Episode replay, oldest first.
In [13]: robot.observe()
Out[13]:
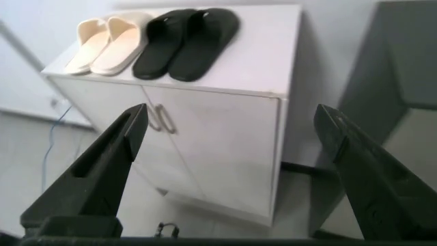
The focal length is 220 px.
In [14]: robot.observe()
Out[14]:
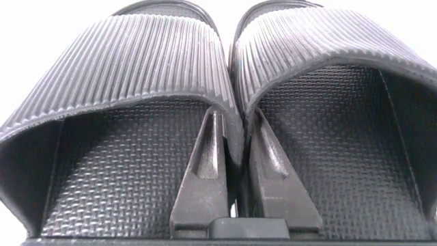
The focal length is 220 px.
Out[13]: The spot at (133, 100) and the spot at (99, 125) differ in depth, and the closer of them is the spot at (133, 100).
